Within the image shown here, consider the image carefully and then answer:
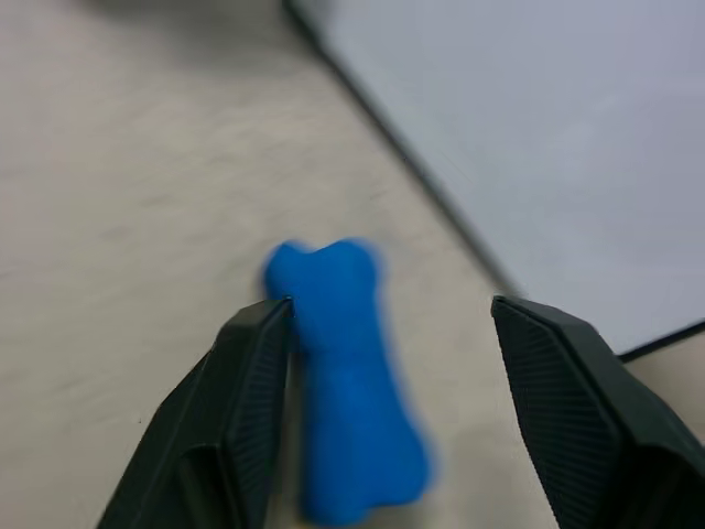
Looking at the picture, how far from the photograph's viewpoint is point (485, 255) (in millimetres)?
196

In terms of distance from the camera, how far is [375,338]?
12.2 centimetres

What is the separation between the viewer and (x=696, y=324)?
0.156m

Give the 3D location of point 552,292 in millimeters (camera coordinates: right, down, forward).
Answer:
(87, 12, 183)

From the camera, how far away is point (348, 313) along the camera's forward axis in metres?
0.122

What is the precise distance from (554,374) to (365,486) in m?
0.055

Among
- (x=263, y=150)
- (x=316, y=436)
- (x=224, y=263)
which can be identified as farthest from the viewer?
(x=263, y=150)

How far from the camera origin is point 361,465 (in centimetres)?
10.4

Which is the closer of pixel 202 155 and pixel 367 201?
pixel 202 155

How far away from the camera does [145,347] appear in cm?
10.9

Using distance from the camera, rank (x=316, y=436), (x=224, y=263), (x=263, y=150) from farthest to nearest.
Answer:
(x=263, y=150) > (x=224, y=263) > (x=316, y=436)

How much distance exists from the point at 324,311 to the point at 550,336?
6.2 centimetres

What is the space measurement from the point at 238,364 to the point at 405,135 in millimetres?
158

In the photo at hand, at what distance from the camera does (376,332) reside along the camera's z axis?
12.3 cm

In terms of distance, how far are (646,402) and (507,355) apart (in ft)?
0.122

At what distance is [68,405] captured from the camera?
9.6 cm

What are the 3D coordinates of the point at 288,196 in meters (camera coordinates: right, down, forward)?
(-0.022, -0.025, 0.163)

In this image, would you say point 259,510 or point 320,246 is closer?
point 259,510

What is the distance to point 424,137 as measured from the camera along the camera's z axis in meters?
0.196

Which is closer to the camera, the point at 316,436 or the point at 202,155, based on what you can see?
the point at 316,436

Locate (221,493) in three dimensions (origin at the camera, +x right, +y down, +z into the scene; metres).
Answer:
(-0.018, 0.033, 0.062)

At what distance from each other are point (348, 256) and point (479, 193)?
0.087 meters

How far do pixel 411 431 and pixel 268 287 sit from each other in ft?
0.188
